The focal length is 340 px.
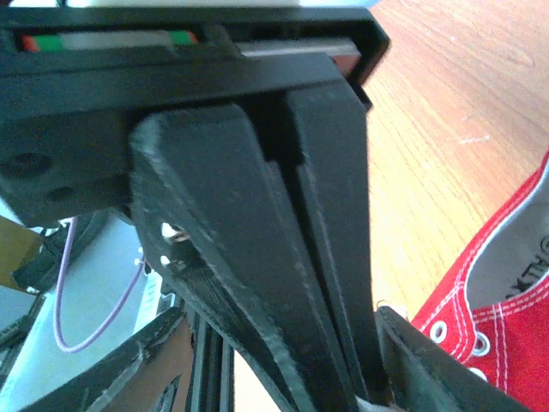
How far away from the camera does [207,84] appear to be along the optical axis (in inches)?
2.41

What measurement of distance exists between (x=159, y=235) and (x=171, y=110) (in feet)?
0.115

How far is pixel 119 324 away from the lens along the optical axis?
45.0cm

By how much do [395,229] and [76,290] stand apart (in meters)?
0.595

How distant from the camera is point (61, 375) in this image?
1.543ft

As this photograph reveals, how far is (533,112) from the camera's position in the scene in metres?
0.251

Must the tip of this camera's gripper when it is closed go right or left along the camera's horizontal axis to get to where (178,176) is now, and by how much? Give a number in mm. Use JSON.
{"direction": "left", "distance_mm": 17}

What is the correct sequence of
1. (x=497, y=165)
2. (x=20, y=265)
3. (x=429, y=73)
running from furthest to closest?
(x=20, y=265) → (x=429, y=73) → (x=497, y=165)

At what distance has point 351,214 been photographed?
0.069m

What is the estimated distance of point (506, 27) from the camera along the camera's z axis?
1.049 ft

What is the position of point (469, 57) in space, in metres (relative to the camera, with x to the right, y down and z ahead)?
(0.191, -0.145, 0.327)

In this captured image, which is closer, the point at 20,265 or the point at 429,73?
the point at 429,73

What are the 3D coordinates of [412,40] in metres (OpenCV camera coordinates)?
(0.167, -0.200, 0.405)

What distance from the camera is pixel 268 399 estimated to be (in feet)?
0.828

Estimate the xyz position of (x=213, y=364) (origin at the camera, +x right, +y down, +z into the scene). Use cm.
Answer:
(-5.7, 14.6, 30.7)

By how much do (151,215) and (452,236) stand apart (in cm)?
22.3

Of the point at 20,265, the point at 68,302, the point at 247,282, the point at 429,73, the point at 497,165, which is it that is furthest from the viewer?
the point at 20,265

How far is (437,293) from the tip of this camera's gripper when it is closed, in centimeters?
10.8

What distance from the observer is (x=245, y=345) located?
0.271 feet

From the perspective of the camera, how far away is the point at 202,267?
0.096 meters

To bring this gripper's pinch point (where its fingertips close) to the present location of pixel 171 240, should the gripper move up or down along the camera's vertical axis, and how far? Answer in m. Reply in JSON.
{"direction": "up", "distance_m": 0.025}

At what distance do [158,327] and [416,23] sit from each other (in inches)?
18.71

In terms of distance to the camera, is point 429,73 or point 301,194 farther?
point 429,73

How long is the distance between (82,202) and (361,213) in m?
0.067

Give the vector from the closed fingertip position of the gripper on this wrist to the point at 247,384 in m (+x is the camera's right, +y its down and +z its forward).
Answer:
(-0.023, 0.111, 0.176)

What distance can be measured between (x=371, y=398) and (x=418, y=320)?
0.351 ft
